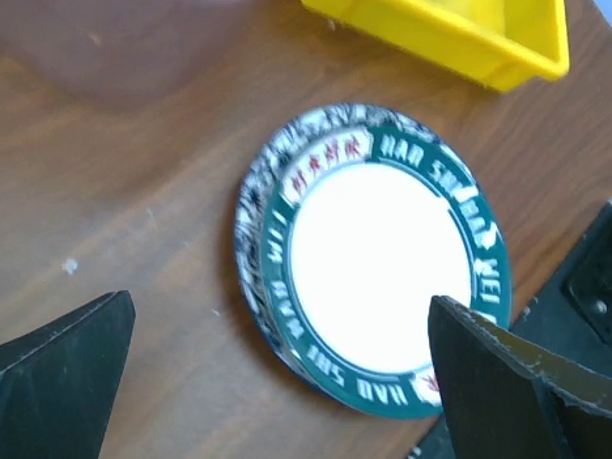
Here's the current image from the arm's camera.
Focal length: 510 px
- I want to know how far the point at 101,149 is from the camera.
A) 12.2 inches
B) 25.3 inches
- A) 12.2 inches
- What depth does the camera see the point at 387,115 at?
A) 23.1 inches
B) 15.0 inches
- B) 15.0 inches
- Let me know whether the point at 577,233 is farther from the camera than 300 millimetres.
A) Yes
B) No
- A) Yes
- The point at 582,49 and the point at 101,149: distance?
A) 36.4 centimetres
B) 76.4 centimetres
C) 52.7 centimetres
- C) 52.7 centimetres
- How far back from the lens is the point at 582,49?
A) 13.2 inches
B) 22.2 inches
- B) 22.2 inches
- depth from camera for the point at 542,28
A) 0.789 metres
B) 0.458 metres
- B) 0.458 metres
